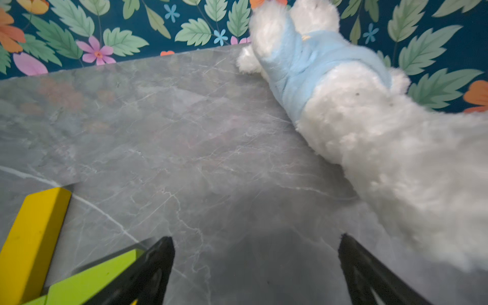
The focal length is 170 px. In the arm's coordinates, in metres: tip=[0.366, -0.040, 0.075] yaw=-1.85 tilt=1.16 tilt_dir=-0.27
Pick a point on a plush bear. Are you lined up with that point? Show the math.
Plush bear: at (410, 154)
Going straight down, the gripper lands at: (252, 265)
Error right in the image ≈ 0.089 m
Error up in the image ≈ 0.037 m
Image right, in the arm's axes = (cos(yaw), sin(yaw)) = (cos(-1.85), sin(-1.85)) = (-0.276, -0.961)
Image up, in the arm's axes = (-sin(yaw), cos(yaw)) = (0.961, -0.276)
Move = error right * image right + error up * image up = 0.089 * (-0.276, -0.961) + 0.037 * (0.961, -0.276) = (0.011, -0.096) m
Target = tip + move = (0.366, -0.040) + (0.011, -0.096) = (0.377, -0.136) m
Distance to move = sqrt(0.011^2 + (-0.096)^2) = 0.097 m
Lined up (within 0.02 m)? 0.097 >= 0.02, so no
